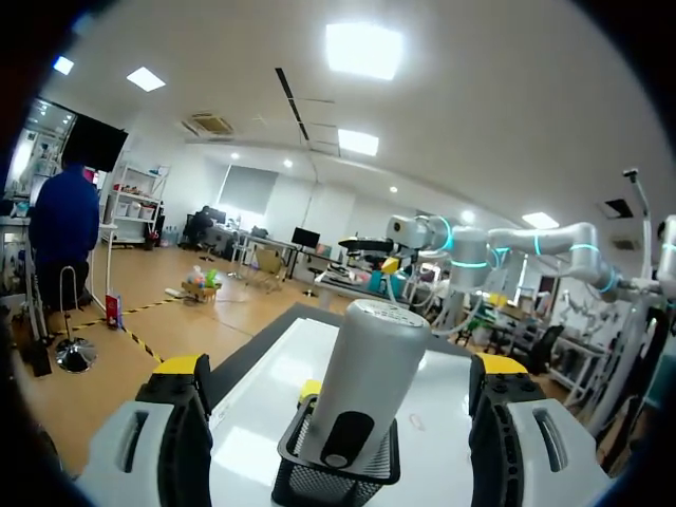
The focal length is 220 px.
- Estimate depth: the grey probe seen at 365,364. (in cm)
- around 9.6 centimetres
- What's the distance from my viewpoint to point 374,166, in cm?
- around 373.7 centimetres
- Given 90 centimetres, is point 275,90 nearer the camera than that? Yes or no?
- no
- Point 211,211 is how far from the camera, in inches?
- around 181.1 inches
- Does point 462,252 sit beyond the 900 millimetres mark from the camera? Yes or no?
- no
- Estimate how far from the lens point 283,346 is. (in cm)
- around 42.5 centimetres
